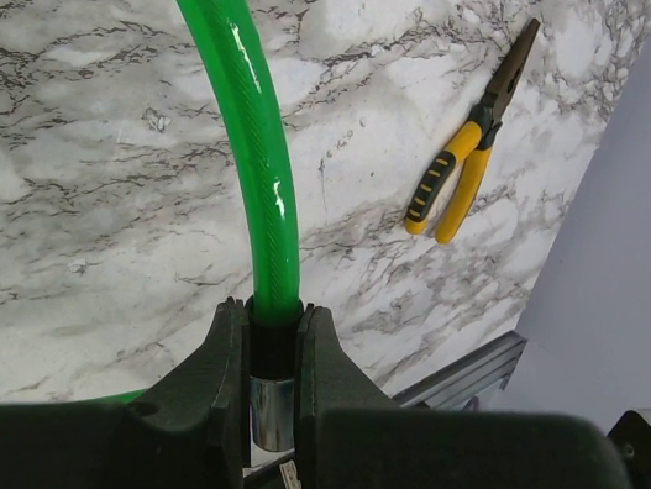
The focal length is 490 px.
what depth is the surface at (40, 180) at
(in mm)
Approximately 173 millimeters.
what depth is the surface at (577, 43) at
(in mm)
Approximately 396 millimeters.
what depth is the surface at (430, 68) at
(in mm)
Approximately 289 millimeters.
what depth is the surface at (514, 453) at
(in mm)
Approximately 32 millimeters.
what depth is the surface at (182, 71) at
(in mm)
Approximately 190 millimeters.
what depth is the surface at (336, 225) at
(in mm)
Approximately 299 millimeters.
